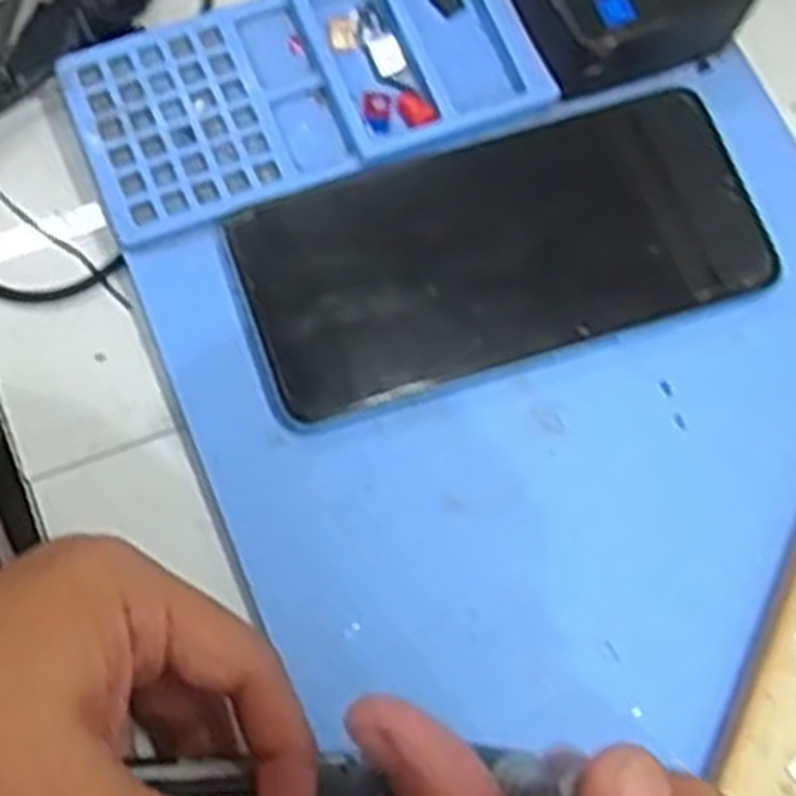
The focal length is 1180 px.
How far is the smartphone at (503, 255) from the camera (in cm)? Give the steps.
Opposite edges: (253, 325), (739, 178)
True size parallel to the image plane: about 16.0 cm
Size in the image = sqrt((739 - 253)^2 + (325 - 178)^2) = 508 px
Depth = focal length * true size / size in the image = 1180 * 16.0 / 508 = 37.2 cm
